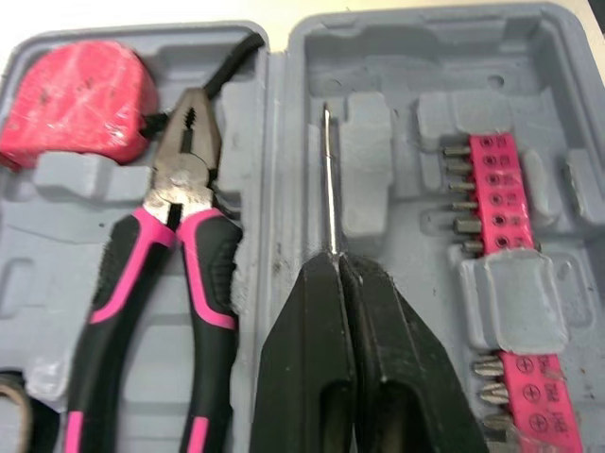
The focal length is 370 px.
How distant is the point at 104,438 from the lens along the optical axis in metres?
0.113

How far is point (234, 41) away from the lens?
0.155 meters

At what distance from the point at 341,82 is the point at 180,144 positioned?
0.070m

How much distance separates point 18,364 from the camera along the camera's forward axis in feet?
0.414

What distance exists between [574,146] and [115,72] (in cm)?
17.5

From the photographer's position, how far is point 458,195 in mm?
133

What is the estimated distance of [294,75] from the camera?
14.1 cm

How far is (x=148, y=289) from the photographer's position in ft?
0.427

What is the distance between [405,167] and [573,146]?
0.192 feet

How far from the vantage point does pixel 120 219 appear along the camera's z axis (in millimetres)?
133

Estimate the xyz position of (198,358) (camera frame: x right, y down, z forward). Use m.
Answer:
(-0.033, 0.041, 0.116)

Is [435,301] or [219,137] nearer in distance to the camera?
[435,301]

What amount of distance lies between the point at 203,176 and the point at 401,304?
0.302 ft

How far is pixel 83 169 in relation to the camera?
0.138m

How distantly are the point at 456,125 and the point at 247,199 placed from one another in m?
0.078

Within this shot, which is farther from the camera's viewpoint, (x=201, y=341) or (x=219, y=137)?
(x=219, y=137)

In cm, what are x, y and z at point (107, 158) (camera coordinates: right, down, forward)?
(-7.5, -2.7, 14.2)

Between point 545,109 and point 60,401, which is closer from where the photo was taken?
point 60,401

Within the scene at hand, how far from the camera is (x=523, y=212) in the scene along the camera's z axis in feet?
0.392

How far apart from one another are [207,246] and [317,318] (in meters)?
0.069

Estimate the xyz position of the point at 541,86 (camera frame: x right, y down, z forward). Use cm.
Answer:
(9.3, -5.6, 14.5)
